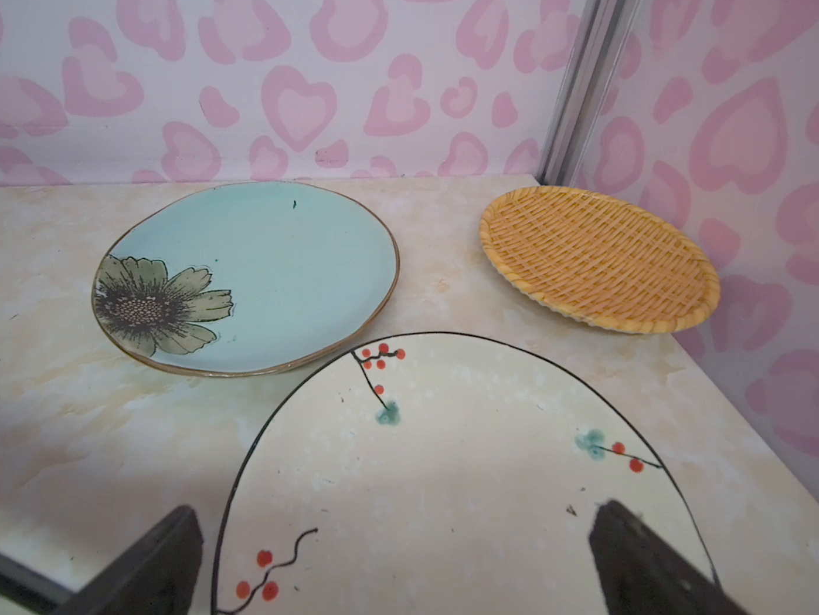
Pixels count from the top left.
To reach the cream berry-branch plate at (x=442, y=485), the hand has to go right.
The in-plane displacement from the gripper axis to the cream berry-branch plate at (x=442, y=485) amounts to 25 mm to the right and 68 mm down.
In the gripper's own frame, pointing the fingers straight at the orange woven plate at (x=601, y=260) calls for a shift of 170 mm to the right and 27 mm down.
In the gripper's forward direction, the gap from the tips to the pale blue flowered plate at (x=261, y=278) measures 204 mm.
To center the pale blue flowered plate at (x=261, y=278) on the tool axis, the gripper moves 93 mm to the left and 27 mm down.
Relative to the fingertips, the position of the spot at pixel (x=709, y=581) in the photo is lower.
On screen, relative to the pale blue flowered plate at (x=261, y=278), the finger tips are lower.
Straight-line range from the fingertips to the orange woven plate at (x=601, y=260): 291 mm.
